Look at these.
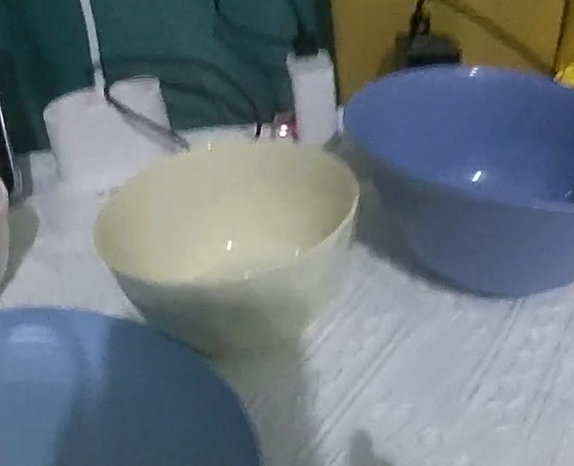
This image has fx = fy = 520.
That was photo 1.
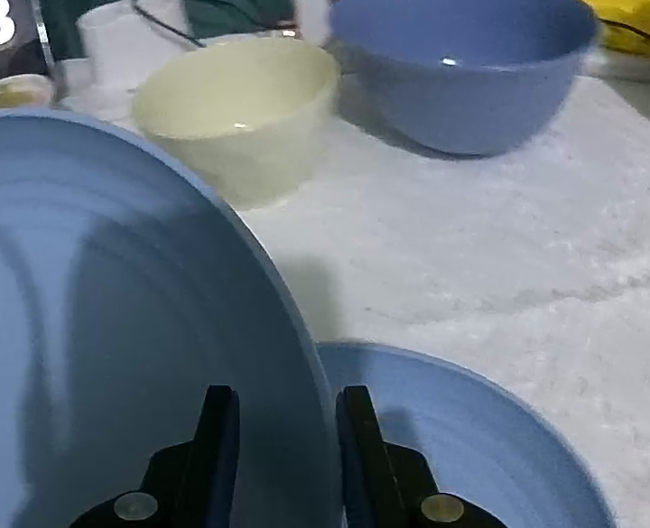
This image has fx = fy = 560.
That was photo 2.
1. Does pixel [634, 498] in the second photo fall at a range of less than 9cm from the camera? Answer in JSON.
{"result": false}
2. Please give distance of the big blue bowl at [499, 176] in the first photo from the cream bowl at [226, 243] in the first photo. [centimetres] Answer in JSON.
{"result_cm": 17.4}
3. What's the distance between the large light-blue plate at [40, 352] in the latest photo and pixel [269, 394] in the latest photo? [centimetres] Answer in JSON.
{"result_cm": 7.4}
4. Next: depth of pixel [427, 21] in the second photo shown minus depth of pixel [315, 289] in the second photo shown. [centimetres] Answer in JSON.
{"result_cm": 9.0}
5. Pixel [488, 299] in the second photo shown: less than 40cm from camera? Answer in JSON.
{"result": true}
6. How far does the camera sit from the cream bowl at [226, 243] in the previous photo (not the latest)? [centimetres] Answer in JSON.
{"result_cm": 29.4}
